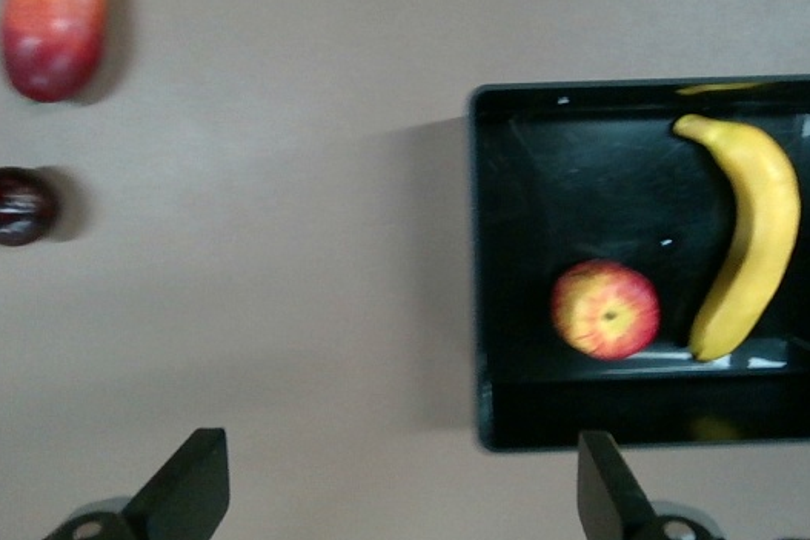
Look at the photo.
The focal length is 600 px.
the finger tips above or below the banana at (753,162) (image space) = below
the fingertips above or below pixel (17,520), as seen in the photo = above
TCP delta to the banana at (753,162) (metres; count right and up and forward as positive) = 0.24, 0.09, 0.28
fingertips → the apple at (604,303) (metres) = 0.28
